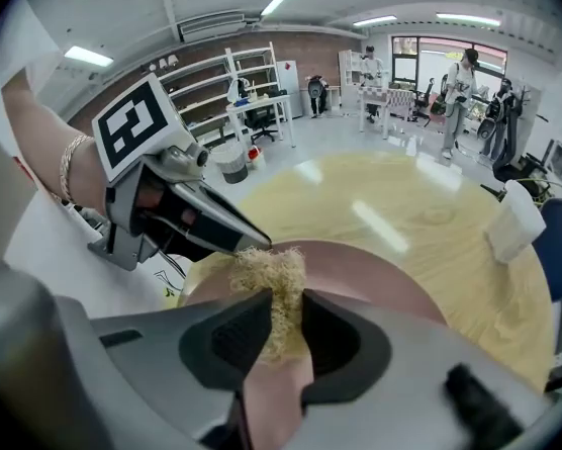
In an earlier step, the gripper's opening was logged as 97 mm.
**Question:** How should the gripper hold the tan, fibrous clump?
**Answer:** Gently but firmly, without tearing it

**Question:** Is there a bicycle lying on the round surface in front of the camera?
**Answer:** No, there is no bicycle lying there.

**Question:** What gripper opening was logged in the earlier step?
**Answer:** The logged gripper opening was 97 mm.

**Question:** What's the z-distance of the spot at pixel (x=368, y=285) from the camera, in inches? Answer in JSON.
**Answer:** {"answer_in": 5}

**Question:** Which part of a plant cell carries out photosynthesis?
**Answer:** The chloroplast

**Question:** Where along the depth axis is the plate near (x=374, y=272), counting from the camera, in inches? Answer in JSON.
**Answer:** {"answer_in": 5}

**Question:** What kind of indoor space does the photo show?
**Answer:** It shows a bright lab or workshop with shelves and desks.

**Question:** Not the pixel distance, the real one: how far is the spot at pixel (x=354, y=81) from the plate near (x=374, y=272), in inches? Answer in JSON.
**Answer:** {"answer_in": 253}

